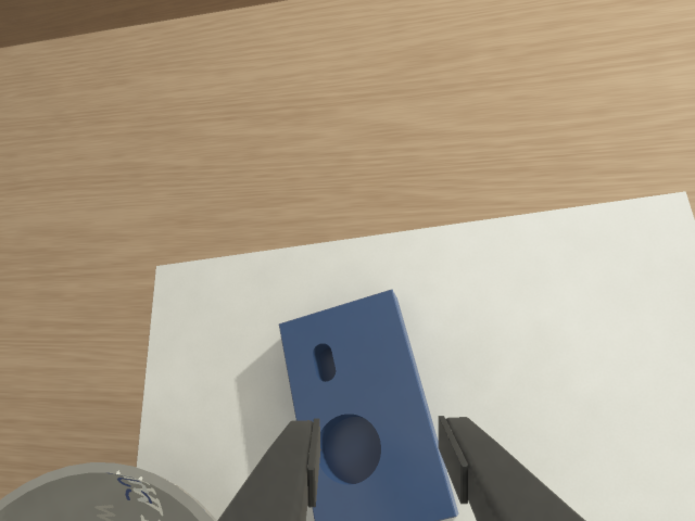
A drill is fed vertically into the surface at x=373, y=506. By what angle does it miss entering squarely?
~0°
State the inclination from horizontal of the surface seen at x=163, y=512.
~44°
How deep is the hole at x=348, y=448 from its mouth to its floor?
~1.2 cm
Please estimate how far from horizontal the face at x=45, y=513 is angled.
~52°
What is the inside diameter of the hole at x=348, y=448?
~2.7 cm
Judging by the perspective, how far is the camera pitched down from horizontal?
~65°
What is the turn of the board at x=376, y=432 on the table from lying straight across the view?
~77°
